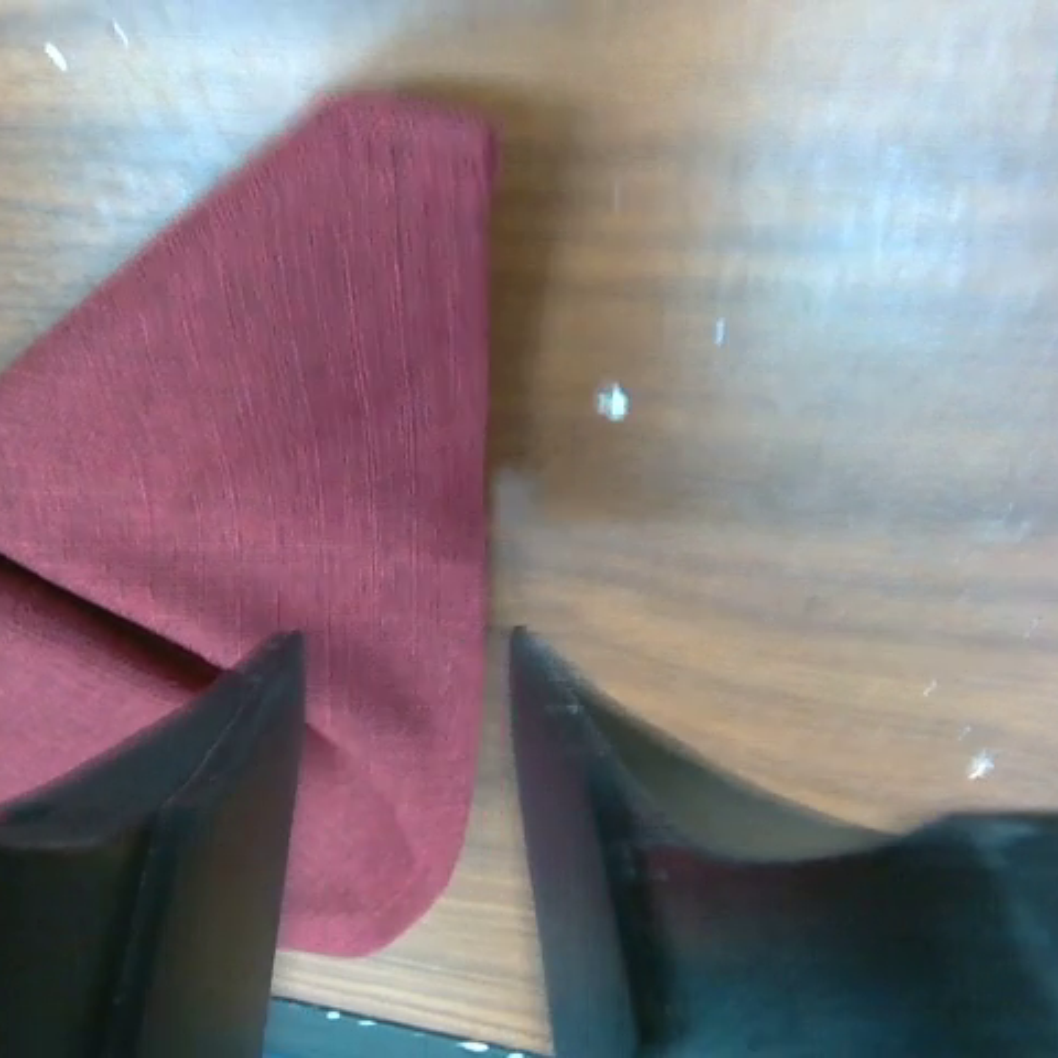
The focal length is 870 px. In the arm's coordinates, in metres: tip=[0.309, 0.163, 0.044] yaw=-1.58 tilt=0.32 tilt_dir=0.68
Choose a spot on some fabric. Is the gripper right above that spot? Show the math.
Fabric: pixel (230, 457)
Spot straight below the gripper: (430, 563)
Error right in the picture ≈ -0.036 m
Error up in the picture ≈ 0.022 m
Picture right, in the arm's axes = (cos(yaw), sin(yaw)) = (cos(-1.58), sin(-1.58)) = (-0.009, -1.000)
Picture up, in the arm's axes = (-sin(yaw), cos(yaw)) = (1.000, -0.009)
Move = error right × picture right + error up × picture up = -0.036 × (-0.009, -1.000) + 0.022 × (1.000, -0.009) = (0.022, 0.036) m
Goal = tip + move = (0.309, 0.163) + (0.022, 0.036) = (0.331, 0.199) m
Distance to move = √(0.022² + 0.036²) = 0.042 m
Lined up (within 0.02 m)? 0.042 ≥ 0.02, so no
